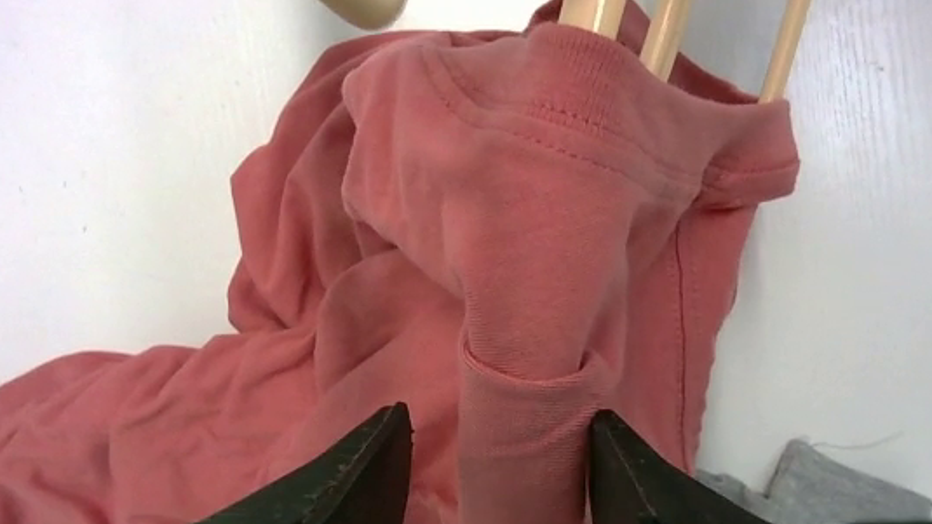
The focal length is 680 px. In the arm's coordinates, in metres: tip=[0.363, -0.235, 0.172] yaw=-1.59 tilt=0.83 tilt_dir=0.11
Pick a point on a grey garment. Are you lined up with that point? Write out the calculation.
Grey garment: pixel (817, 497)
Where the gripper would land if it went straight down: (496, 426)
Offset right in the picture ~ 0.111 m
Offset up in the picture ~ -0.058 m
Picture right, in the arm's axes = (cos(yaw), sin(yaw)) = (cos(-1.59), sin(-1.59)) = (-0.019, -1.000)
Picture up, in the arm's axes = (-sin(yaw), cos(yaw)) = (1.000, -0.019)
Move = offset right * picture right + offset up * picture up = 0.111 * (-0.019, -1.000) + (-0.058) * (1.000, -0.019) = (-0.060, -0.110) m
Goal = tip + move = (0.363, -0.235) + (-0.060, -0.110) = (0.303, -0.345) m
Length of the move = sqrt((-0.060)**2 + (-0.110)**2) = 0.125 m
Lined up (within 0.02 m)? 0.125 >= 0.02, so no
